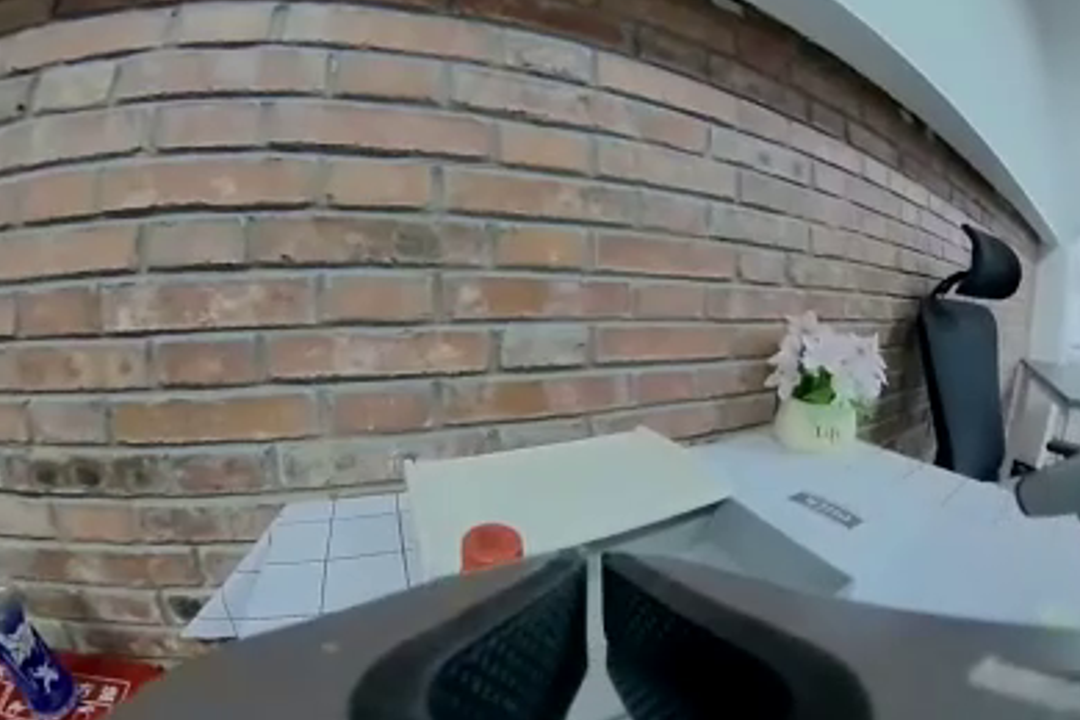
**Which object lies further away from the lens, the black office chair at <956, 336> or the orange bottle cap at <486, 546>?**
the black office chair

